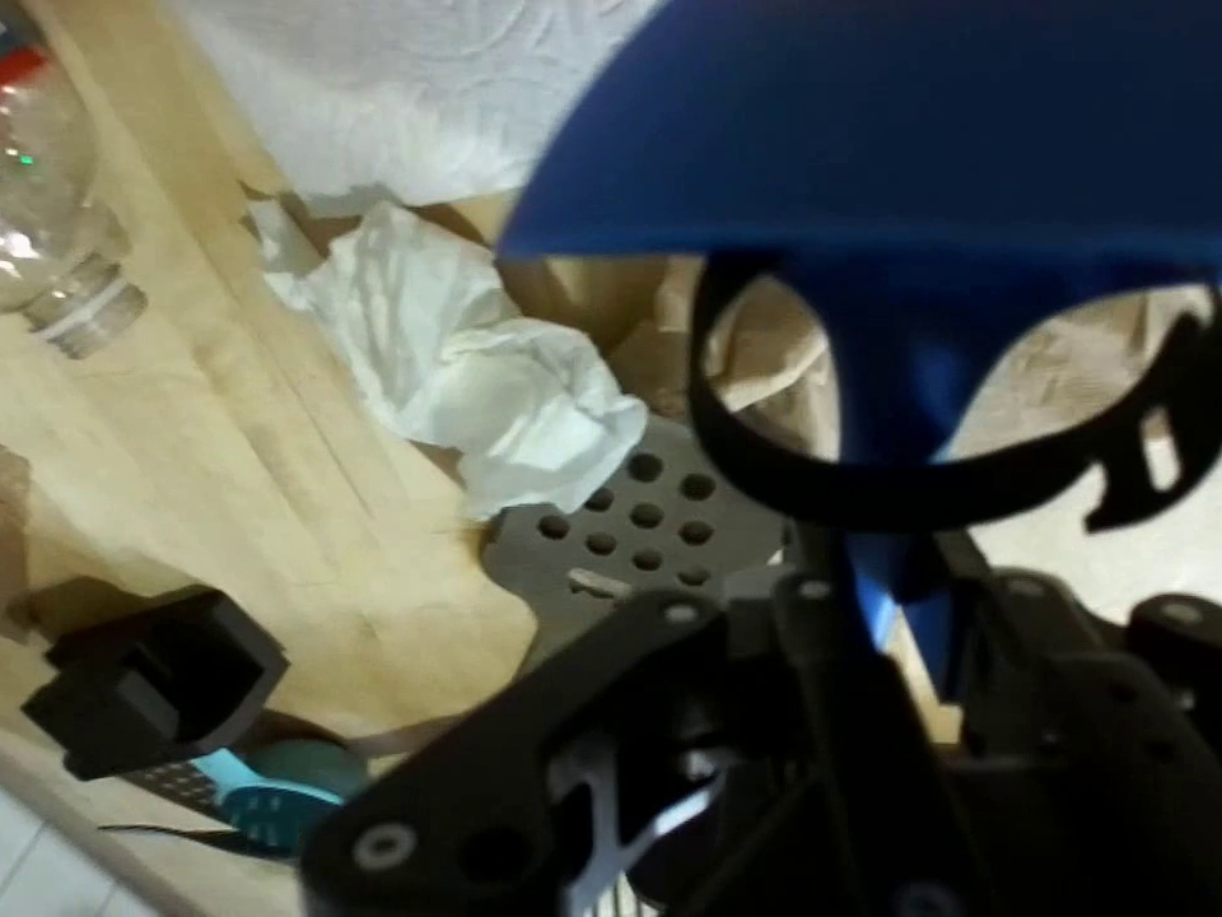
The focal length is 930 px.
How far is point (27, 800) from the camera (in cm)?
52.3
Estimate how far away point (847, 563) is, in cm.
14.1
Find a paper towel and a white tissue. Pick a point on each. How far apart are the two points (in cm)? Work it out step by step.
Paper towel: pixel (405, 97), depth ≈ 21.4 cm
White tissue: pixel (484, 380), depth ≈ 23.5 cm
Gap in the image plane ≈ 6.4 cm
Depth gap = 23.5 − 21.4 = 2.1 cm
Total distance = √(gap in the image plane² + depth gap²) = √(6.4² + 2.1²) = 6.7 cm
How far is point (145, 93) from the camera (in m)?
0.23
